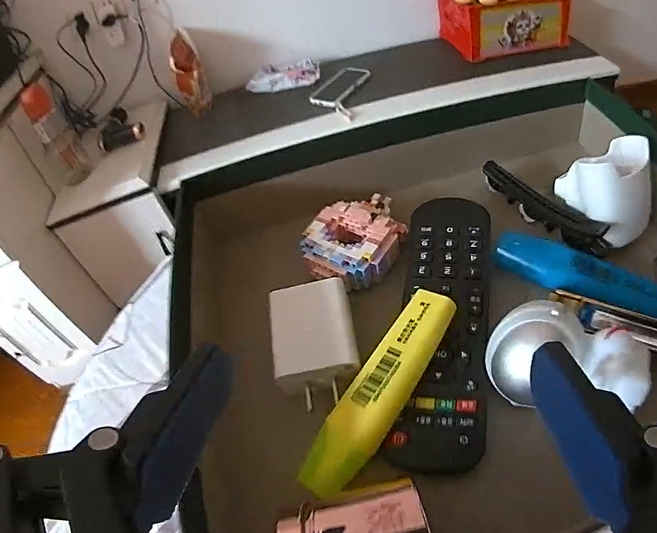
### Between the phone seen at (x=340, y=87) and the black remote seen at (x=445, y=330), how far is it (inches)?
36.4 inches.

### Between the yellow highlighter seen at (x=379, y=390) and the shallow box seen at (x=215, y=481), how far is it (inches)?
3.1 inches.

### Between the pink brick model seen at (x=352, y=237) and the black clip seen at (x=538, y=204), how far is it (inches)?
4.3 inches.

### Between the white charger seen at (x=311, y=338) and the surface at (x=85, y=35), how far is it (inches)?
44.3 inches.

### Between the surface at (x=515, y=146) and the white cup seen at (x=610, y=186), how far is it (inches)?
3.7 inches.

### Between the surface at (x=378, y=521) and the surface at (x=558, y=267), how far is it (inches)?
5.9 inches.

